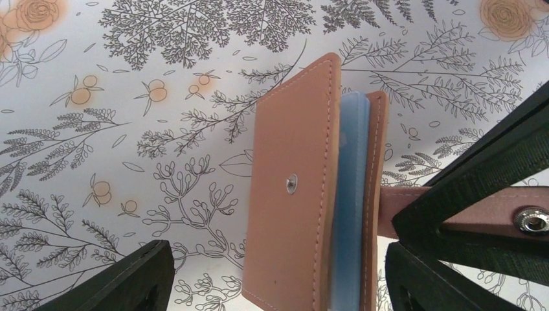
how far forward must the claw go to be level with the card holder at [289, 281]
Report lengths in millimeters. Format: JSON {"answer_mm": 9}
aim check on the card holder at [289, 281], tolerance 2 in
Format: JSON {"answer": true}
